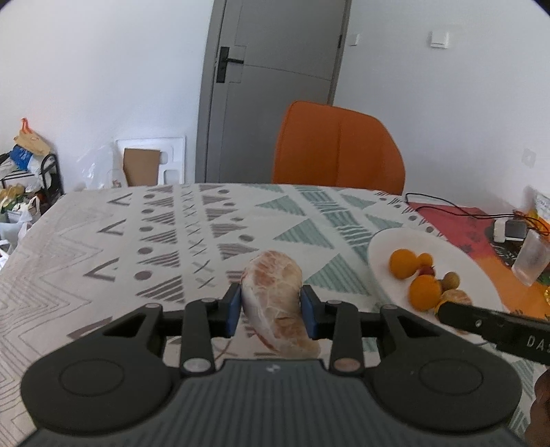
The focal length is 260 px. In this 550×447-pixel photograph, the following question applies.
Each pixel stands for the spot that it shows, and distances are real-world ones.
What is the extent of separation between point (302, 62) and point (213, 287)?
1.621 m

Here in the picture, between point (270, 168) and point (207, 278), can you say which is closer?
point (207, 278)

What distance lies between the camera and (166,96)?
4.199 feet

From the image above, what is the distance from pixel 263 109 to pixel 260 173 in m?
0.438

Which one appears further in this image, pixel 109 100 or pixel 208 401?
pixel 109 100

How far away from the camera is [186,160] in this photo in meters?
1.534

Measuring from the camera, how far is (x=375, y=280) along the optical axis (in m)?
0.233

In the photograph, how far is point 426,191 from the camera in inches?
37.46

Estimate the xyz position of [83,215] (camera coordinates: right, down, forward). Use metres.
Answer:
(-0.284, -0.021, 0.305)

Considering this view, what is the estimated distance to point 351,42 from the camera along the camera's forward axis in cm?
127.0

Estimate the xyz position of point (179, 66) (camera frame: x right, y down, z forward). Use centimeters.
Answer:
(-54.7, -95.7, 120.3)

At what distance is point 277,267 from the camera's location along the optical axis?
0.146 m

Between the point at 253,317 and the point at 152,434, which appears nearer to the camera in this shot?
the point at 152,434

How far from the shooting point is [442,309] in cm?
15.9

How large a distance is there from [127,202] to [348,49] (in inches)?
65.44

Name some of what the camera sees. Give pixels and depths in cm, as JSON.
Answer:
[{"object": "orange chair", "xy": [337, 151], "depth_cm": 77.0}, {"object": "red mat", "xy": [457, 224], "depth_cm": 50.9}, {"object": "patterned tablecloth", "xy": [172, 241], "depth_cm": 29.3}]

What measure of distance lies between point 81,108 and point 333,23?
170.5cm

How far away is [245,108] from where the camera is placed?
1.459 meters
